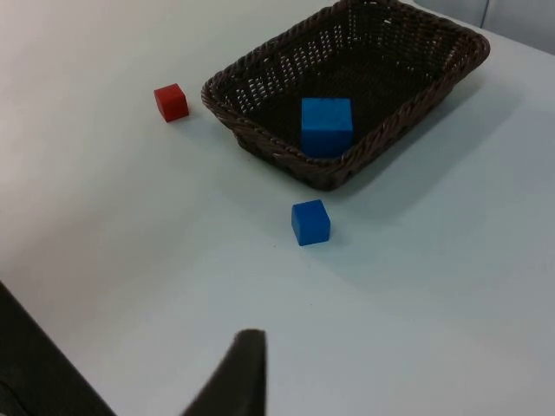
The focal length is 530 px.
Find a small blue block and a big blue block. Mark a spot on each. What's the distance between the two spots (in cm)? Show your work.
Small blue block: pixel (309, 216), depth ≈ 48.4 cm
Big blue block: pixel (326, 120), depth ≈ 51.6 cm
Gap across the image ≈ 9.6 cm
Depth gap = 51.6 - 48.4 = 3.2 cm
Total distance = sqrt(gap across the image^2 + depth gap^2) = sqrt(9.6^2 + 3.2^2) = 10.1 cm
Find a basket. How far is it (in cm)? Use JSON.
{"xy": [388, 55], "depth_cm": 67.9}
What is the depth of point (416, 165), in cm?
56.7
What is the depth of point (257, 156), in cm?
57.7
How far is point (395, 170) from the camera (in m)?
0.562
